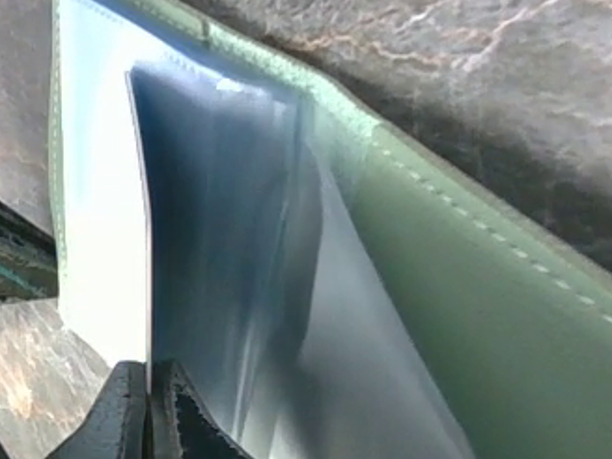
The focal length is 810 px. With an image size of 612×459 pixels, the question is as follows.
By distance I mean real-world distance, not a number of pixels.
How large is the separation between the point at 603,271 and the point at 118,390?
0.221 ft

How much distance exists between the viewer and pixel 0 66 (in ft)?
0.753

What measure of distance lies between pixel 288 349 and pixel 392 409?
25mm

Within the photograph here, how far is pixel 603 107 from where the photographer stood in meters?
0.094

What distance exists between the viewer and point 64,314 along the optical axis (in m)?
0.209

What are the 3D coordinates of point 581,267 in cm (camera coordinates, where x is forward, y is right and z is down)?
(10.0, 3.1, 0.5)

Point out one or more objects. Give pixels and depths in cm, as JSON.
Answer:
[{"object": "holder", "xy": [528, 392], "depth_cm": 10.9}]

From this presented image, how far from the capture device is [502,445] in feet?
0.376

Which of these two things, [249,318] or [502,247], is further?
[249,318]

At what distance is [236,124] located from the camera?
0.138m

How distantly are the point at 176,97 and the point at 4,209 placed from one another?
0.264ft

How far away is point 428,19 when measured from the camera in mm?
109

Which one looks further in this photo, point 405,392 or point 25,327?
point 25,327

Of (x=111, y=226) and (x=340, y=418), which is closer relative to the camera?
(x=340, y=418)

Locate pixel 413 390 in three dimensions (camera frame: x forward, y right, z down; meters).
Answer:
(0.123, 0.015, 0.024)

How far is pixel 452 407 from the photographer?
0.120 m

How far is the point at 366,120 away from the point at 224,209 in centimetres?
3.6

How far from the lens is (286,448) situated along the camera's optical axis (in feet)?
0.493
